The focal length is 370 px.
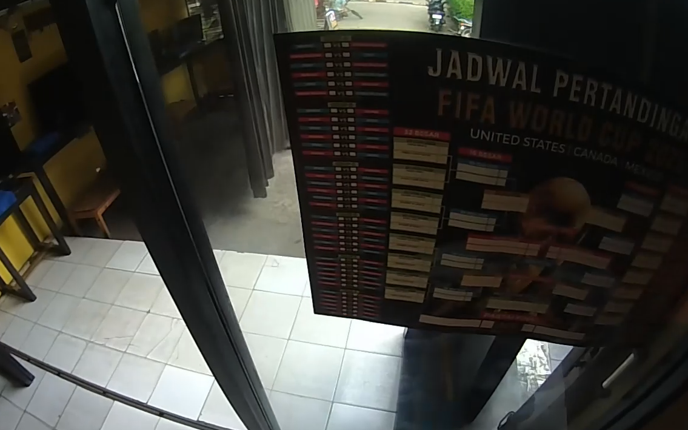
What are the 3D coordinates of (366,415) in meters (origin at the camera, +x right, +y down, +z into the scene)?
(0.127, 0.900, 1.530)

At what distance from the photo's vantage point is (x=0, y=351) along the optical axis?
1.442 meters

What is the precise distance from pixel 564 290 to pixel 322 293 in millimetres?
290

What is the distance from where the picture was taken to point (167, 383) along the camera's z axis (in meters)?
1.621

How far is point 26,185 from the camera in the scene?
2.189 meters

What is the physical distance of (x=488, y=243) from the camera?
0.347 metres

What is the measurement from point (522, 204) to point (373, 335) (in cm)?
176.9

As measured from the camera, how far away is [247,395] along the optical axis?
0.650 metres

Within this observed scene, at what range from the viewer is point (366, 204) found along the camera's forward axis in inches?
13.76

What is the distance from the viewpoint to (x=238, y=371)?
602mm

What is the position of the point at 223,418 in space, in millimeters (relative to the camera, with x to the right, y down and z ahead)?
(-549, 950, 1498)

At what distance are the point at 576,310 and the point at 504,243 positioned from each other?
0.151m

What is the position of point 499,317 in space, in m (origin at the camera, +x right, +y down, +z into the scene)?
(0.192, 0.115, 0.412)

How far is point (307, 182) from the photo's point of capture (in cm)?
34.3

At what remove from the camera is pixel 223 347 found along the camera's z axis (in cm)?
54.7

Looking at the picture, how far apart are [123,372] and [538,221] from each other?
207.0 centimetres

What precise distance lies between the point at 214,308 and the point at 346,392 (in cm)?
132.0
